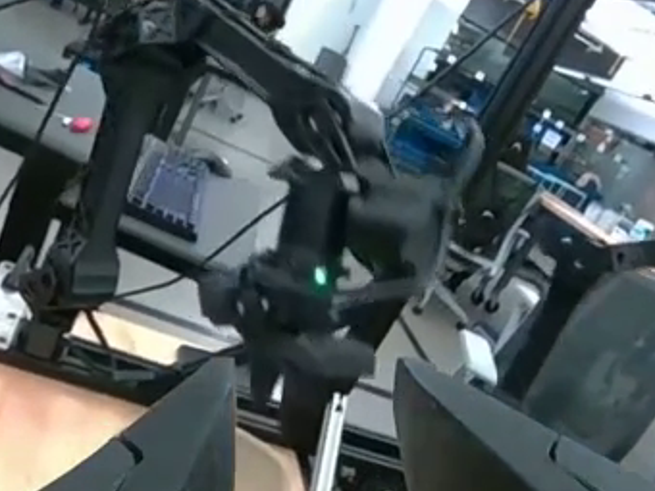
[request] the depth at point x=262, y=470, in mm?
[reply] around 761mm
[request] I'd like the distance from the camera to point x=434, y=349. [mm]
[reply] around 3797mm
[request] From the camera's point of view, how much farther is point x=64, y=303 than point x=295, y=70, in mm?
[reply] around 170mm
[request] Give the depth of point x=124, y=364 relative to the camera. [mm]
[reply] around 784mm
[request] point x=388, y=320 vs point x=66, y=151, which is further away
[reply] point x=66, y=151
